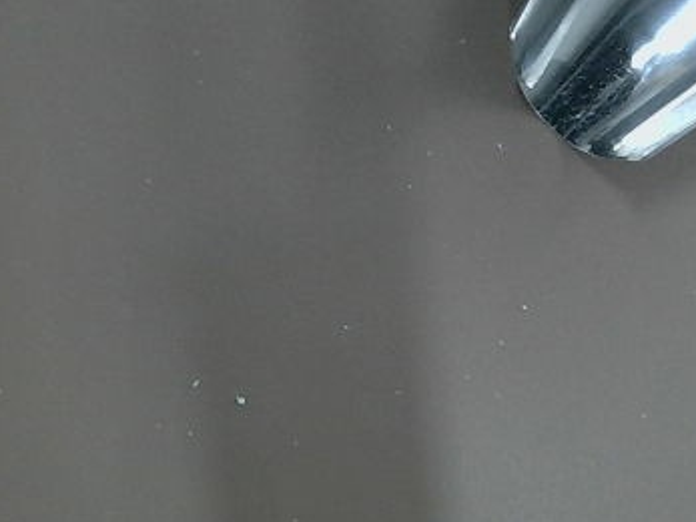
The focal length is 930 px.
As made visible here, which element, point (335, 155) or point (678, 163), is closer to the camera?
point (678, 163)

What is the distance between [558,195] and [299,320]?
113 mm

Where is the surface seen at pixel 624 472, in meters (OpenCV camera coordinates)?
(0.107, 0.082, 0.351)

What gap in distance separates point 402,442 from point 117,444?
11.7 centimetres

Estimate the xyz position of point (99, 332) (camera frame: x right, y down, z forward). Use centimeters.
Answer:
(-10.0, 2.9, 39.1)

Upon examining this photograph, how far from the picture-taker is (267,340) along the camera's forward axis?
37.7cm

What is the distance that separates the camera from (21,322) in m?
0.398

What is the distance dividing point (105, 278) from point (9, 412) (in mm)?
69

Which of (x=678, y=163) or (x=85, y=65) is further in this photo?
(x=85, y=65)

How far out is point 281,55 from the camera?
370 millimetres

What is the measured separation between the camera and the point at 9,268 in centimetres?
39.8

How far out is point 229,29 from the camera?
1.225ft

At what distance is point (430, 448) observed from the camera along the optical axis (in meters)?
0.366

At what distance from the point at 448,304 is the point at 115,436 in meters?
0.146

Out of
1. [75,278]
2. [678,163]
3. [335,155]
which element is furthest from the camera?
[75,278]

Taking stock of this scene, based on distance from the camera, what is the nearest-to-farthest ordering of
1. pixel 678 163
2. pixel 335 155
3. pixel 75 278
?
pixel 678 163
pixel 335 155
pixel 75 278

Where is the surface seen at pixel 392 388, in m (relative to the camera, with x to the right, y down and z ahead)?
(0.018, 0.050, 0.368)

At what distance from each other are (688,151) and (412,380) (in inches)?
5.47

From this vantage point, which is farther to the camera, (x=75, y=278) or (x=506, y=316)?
(x=75, y=278)

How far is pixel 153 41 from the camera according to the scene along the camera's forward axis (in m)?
0.380

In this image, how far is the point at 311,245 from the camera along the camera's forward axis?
1.218 ft

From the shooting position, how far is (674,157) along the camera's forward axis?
13.40 inches
